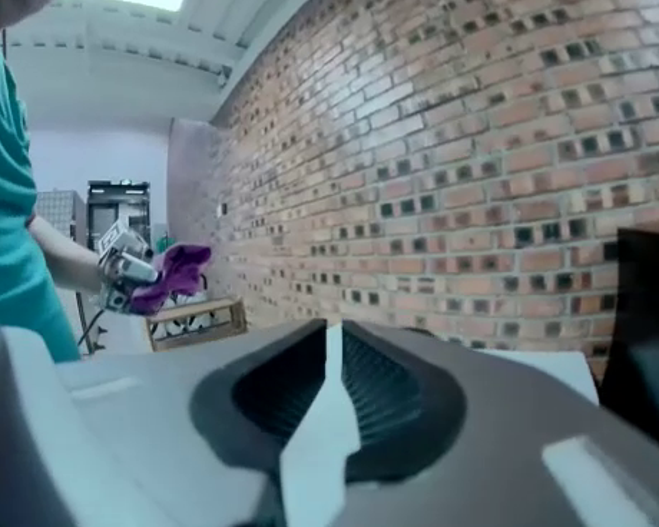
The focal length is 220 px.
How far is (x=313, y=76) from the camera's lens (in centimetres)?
76.9

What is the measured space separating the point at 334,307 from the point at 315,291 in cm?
12.3

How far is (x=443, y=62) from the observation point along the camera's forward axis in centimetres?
41.0

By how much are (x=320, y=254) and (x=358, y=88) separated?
2.266 ft

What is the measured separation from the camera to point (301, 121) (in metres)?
0.876

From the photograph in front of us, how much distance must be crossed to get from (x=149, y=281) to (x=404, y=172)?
2.206ft

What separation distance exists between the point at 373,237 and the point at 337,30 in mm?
933

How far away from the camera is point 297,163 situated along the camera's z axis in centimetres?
94.9

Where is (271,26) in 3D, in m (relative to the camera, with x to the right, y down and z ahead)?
(-0.428, -1.612, 0.924)

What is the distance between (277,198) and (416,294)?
0.845 metres

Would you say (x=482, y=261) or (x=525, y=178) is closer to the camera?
(x=525, y=178)

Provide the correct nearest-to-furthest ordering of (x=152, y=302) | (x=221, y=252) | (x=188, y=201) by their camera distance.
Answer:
(x=152, y=302)
(x=221, y=252)
(x=188, y=201)

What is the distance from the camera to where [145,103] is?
133.0cm

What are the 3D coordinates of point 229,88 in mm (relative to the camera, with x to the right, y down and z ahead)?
(-939, -1555, 1464)

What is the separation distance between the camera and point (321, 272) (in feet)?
3.123

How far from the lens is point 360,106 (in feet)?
2.116

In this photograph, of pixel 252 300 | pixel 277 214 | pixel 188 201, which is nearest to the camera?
pixel 277 214

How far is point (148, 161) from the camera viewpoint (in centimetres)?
355.8

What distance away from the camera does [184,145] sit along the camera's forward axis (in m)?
3.175

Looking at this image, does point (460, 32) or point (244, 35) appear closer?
point (460, 32)

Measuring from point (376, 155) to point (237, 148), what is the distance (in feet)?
4.177

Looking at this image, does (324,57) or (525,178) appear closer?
(525,178)

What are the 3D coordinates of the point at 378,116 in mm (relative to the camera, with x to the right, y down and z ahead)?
(168, -487, 607)
